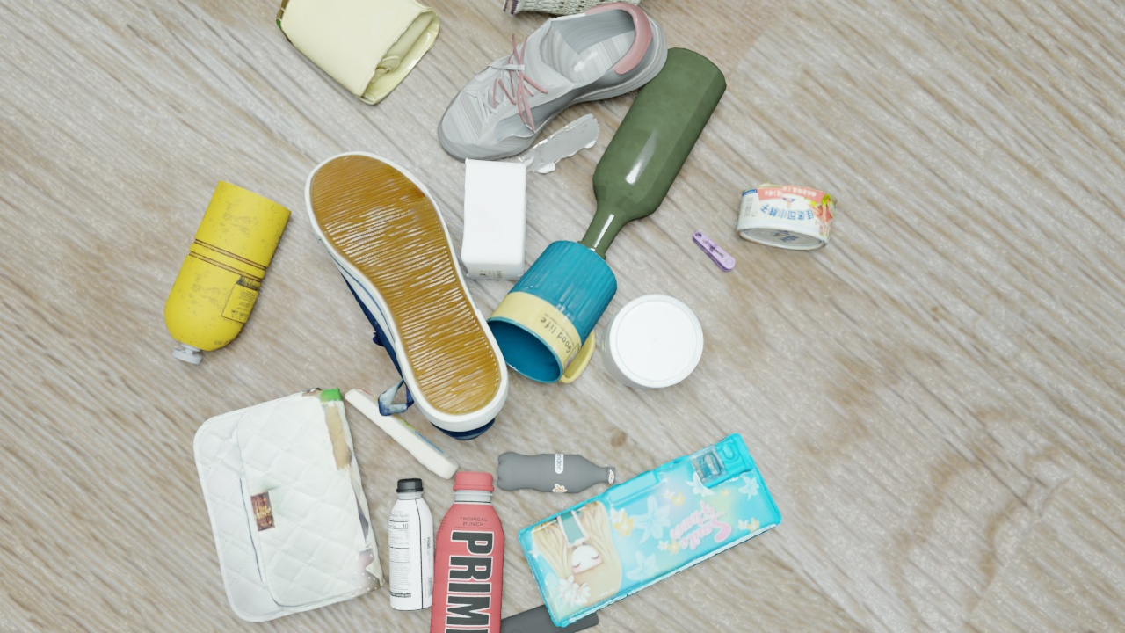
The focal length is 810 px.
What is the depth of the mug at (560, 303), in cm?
73.7
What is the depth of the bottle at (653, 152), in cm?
76.1
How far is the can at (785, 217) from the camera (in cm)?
74.9
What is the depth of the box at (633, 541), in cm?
73.8
